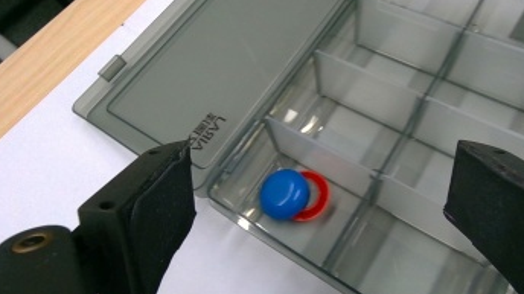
**Camera distance of the blue round cap near (285, 188), in cm? Spell it out.**
eighteen centimetres

